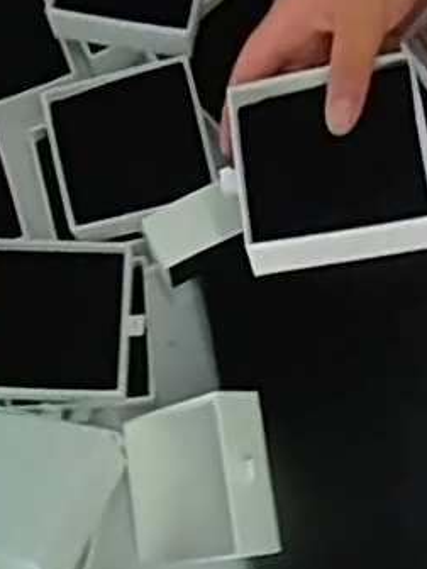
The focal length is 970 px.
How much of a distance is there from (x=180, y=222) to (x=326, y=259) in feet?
0.338

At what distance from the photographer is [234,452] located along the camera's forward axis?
50.7 centimetres

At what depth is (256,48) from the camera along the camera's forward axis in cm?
49.7

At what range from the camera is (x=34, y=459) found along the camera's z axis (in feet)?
1.780

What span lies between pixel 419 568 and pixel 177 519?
0.150m

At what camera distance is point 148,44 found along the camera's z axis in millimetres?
611

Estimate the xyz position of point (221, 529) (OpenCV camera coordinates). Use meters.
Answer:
(0.005, 0.144, 0.562)

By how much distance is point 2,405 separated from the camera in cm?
56.1

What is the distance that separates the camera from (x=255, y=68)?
49.9cm

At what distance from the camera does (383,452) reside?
598mm

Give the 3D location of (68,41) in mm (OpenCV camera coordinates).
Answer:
(-92, -152, 637)

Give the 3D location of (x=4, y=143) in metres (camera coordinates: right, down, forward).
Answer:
(-0.135, -0.090, 0.637)

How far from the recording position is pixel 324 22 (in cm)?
47.0

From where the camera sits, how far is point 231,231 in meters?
0.534

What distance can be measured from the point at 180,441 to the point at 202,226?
0.131m
